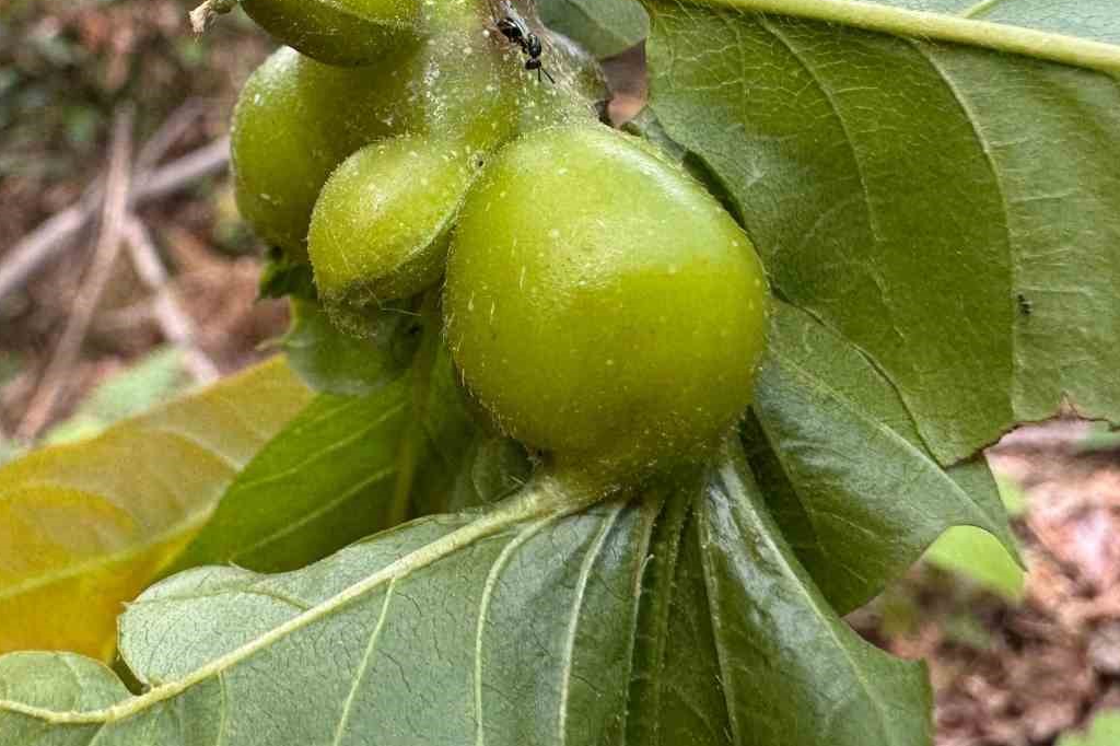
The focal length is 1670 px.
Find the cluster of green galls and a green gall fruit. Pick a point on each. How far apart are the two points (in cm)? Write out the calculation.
Cluster of green galls: pixel (474, 138), depth ≈ 6.3 cm
Green gall fruit: pixel (602, 303), depth ≈ 5.5 cm
Gap in the image plane ≈ 0.7 cm
Depth gap = 6.3 − 5.5 = 0.8 cm
Total distance = √(gap in the image plane² + depth gap²) = √(0.7² + 0.8²) = 1.1 cm
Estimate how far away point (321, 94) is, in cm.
6.6
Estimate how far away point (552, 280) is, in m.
0.06
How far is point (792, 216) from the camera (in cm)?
6.2
